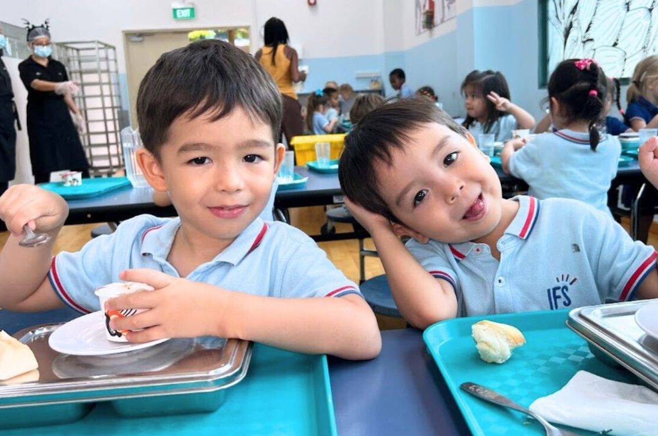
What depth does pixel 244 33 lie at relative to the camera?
27.0ft

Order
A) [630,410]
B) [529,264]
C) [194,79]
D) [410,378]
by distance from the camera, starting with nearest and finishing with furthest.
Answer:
[630,410]
[410,378]
[194,79]
[529,264]

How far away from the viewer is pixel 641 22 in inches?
157

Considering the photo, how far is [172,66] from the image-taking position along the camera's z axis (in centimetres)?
87

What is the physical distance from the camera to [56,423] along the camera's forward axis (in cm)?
55

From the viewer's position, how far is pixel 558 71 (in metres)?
2.06

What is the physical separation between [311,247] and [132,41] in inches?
349

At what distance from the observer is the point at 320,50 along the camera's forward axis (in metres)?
8.89

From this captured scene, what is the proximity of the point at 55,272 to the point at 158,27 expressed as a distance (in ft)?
28.1

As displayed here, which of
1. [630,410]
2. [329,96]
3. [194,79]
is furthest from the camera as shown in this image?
[329,96]

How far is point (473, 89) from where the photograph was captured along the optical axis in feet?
10.9

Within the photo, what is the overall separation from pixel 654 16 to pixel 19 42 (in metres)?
7.07

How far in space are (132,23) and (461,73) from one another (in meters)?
5.48

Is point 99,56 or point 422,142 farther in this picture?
point 99,56

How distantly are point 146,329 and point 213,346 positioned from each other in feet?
0.26

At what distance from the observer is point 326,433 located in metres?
0.50

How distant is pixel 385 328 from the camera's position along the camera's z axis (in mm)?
2202

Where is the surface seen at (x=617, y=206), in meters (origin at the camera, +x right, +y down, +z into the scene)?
(1.48, -0.06, 2.86)

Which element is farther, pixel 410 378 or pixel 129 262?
pixel 129 262

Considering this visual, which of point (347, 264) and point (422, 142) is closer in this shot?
point (422, 142)

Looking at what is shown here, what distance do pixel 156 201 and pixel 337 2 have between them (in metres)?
7.94

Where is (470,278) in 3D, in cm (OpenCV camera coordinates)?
(25, 11, 99)

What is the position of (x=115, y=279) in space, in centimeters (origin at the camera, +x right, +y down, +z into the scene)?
(-38, 11, 98)
